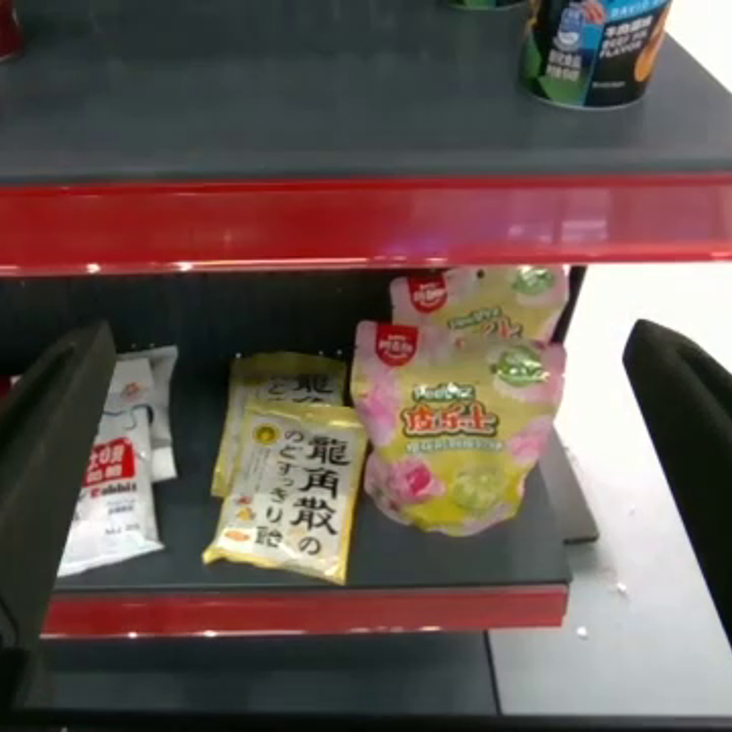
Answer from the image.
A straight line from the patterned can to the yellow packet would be 46 cm long.
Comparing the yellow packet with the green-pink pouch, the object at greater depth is the yellow packet.
